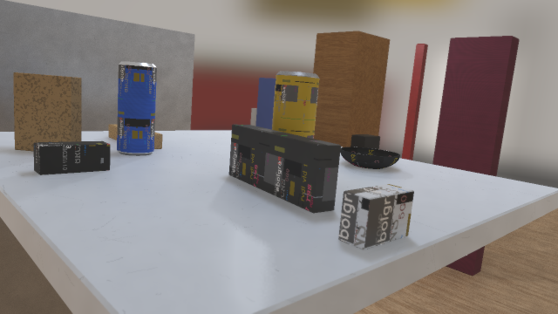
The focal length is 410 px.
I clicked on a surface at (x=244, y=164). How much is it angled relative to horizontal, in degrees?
90 deg

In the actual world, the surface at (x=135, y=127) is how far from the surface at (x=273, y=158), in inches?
10.1 inches

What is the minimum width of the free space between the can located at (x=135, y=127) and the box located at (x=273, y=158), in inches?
6.3 inches

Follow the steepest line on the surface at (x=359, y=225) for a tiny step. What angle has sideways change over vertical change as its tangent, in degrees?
0 deg

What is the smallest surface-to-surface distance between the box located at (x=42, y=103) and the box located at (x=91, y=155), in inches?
3.7 inches

